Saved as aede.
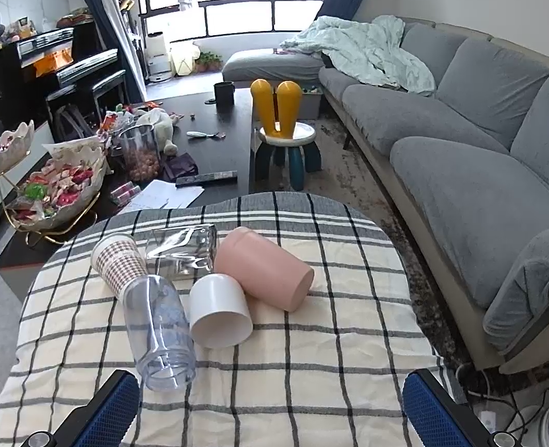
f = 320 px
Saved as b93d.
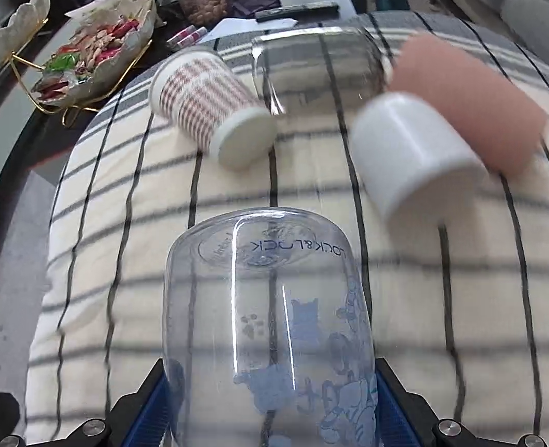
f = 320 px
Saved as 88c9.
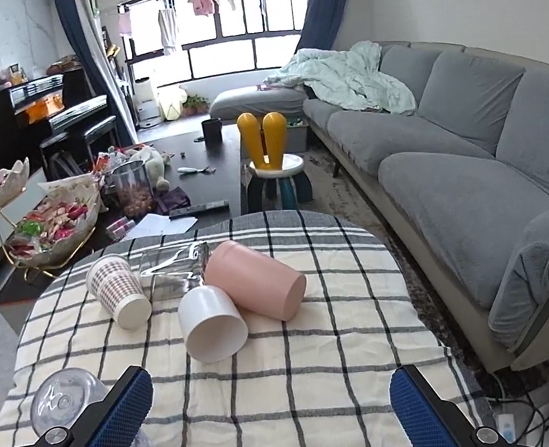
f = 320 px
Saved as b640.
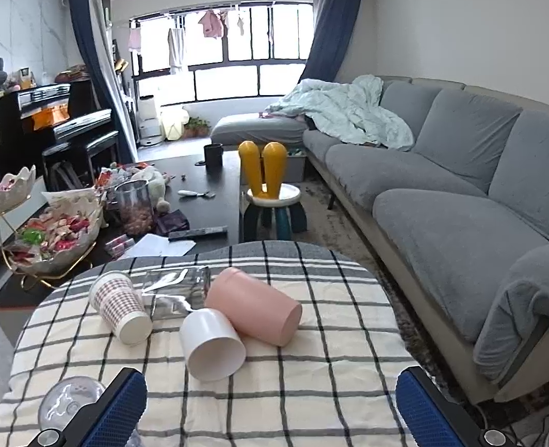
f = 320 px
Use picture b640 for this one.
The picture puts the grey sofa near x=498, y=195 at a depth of 115 centimetres.
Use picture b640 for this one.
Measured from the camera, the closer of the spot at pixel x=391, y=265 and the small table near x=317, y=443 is the small table near x=317, y=443.
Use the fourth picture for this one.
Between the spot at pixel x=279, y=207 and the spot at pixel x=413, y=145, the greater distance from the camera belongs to the spot at pixel x=413, y=145.
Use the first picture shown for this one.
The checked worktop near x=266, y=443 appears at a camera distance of 25 centimetres.
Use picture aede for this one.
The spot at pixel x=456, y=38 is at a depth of 156 centimetres.
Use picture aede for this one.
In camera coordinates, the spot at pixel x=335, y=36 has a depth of 220 centimetres.
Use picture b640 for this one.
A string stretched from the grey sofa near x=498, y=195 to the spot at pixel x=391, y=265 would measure 64 centimetres.
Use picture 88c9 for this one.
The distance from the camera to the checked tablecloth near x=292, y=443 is 24 centimetres.
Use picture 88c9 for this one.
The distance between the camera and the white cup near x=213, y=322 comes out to 30 centimetres.
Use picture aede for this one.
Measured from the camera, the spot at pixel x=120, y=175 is 85 centimetres away.
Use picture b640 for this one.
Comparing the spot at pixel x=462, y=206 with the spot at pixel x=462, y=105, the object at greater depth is the spot at pixel x=462, y=105.
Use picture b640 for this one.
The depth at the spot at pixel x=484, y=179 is 130 centimetres.
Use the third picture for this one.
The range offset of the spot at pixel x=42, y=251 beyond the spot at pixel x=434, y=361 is 28 centimetres.
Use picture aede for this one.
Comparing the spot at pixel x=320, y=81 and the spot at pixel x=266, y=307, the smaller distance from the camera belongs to the spot at pixel x=266, y=307.
